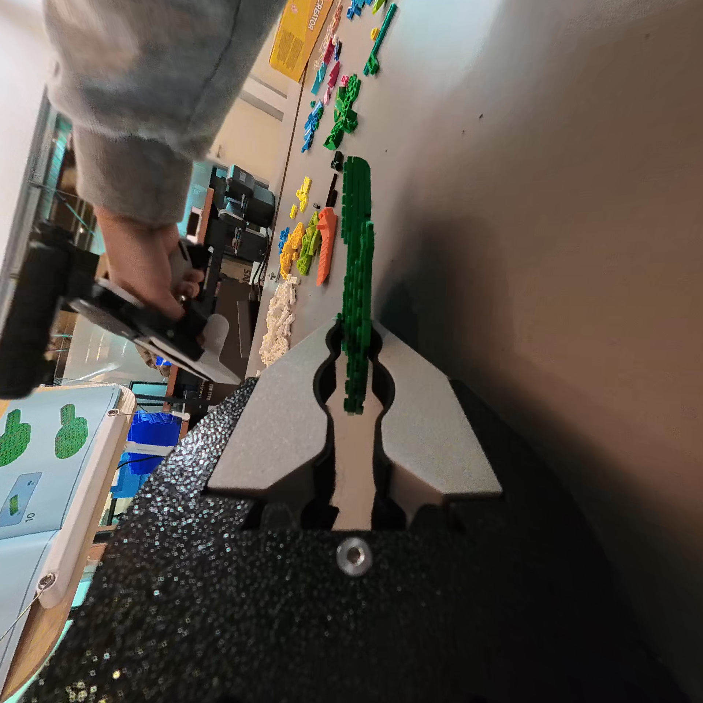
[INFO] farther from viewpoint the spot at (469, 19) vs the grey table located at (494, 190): The spot at (469, 19)
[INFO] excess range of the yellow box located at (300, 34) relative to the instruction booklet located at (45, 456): 14.6 cm
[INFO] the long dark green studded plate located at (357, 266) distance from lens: 12.6 cm
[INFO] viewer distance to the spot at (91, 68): 17.3 cm
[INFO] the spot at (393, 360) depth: 10.3 cm
